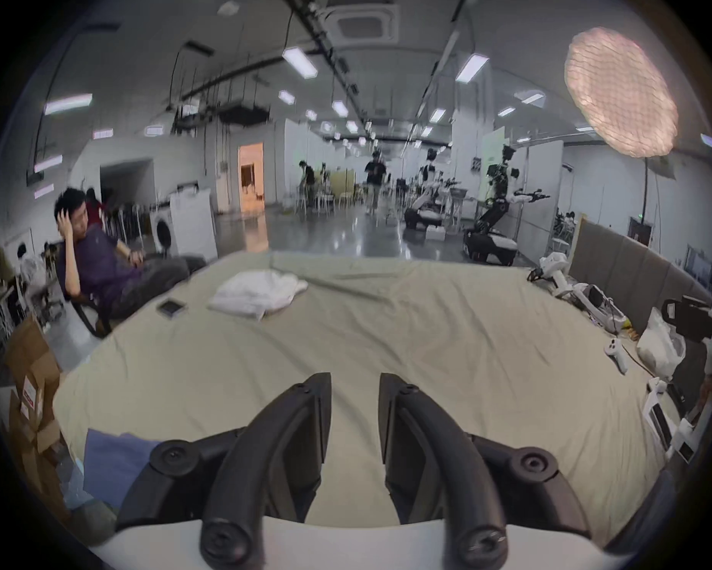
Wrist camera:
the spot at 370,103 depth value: 548.0cm
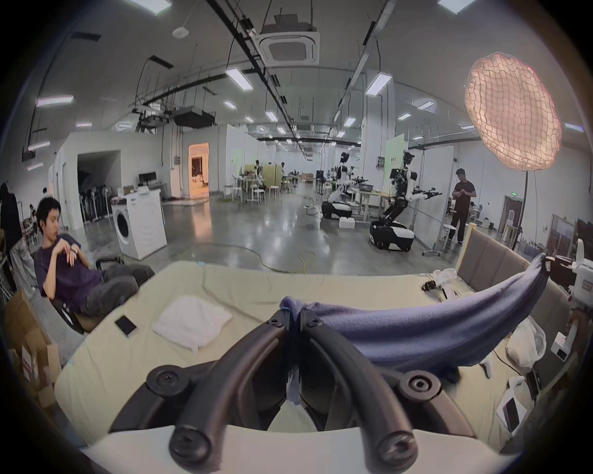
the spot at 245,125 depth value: 622.1cm
